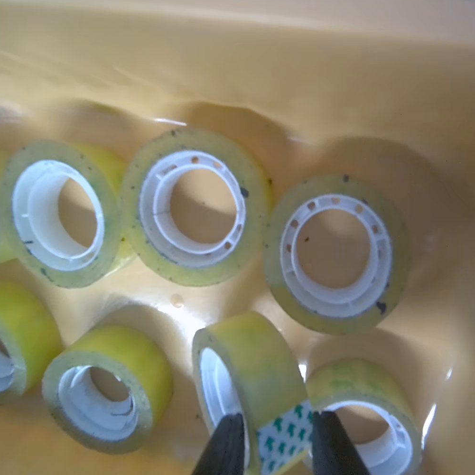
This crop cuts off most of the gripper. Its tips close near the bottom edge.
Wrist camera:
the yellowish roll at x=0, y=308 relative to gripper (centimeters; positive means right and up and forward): -10.8, 1.5, 4.2
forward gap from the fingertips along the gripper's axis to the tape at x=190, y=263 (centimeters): 3.3
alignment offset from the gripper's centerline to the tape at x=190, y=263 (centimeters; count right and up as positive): -2.7, 4.0
